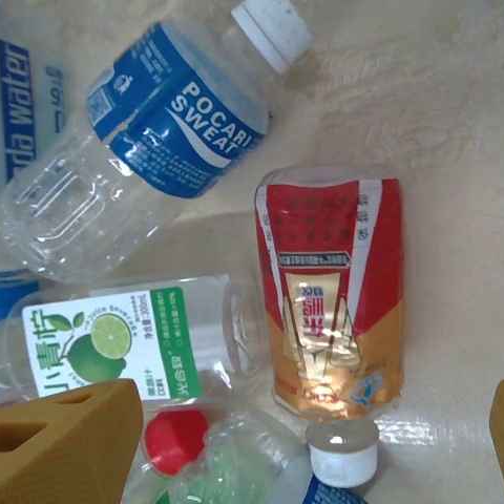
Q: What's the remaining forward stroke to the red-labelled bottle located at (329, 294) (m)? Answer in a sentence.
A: The approach-axis offset between the TCP and the red-labelled bottle located at (329, 294) is 0.058 meters.
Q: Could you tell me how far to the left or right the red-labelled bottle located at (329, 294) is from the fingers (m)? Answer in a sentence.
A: Relative to the jaws, the side-to-side position of the red-labelled bottle located at (329, 294) is 0.005 meters to the right.
